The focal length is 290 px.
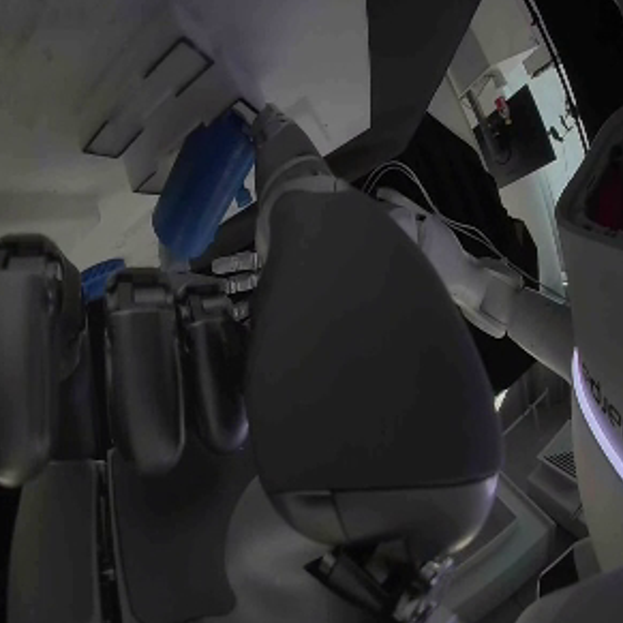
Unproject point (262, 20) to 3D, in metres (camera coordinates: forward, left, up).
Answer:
(0.084, 0.015, 0.087)

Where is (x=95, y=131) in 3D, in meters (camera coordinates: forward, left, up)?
(0.073, 0.075, 0.049)

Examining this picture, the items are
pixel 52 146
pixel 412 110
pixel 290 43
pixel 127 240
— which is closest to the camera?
pixel 52 146

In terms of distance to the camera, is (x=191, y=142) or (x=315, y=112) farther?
(x=315, y=112)

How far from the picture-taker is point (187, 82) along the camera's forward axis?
0.079 m

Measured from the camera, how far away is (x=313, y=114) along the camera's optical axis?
18.7 centimetres

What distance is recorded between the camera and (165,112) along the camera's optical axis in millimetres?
86

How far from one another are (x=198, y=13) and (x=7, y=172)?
0.310 ft

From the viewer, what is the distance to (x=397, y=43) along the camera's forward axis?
0.158 m

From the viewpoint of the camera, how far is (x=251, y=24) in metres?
0.083

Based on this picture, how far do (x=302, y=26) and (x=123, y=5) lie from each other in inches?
3.09

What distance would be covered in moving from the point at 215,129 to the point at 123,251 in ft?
0.660

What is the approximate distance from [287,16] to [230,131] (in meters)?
0.046

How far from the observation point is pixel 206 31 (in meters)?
0.074

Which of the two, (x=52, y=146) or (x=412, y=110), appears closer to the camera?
(x=52, y=146)

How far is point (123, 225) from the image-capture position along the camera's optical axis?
18.6 cm

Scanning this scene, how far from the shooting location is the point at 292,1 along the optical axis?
3.27 inches

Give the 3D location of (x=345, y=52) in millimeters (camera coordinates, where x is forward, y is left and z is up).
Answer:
(137, -25, 116)

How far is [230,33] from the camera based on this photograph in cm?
8.2

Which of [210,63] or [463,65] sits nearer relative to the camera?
[210,63]

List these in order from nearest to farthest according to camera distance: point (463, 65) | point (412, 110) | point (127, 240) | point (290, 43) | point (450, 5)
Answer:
point (290, 43)
point (450, 5)
point (127, 240)
point (412, 110)
point (463, 65)

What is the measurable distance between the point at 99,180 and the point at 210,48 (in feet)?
0.302
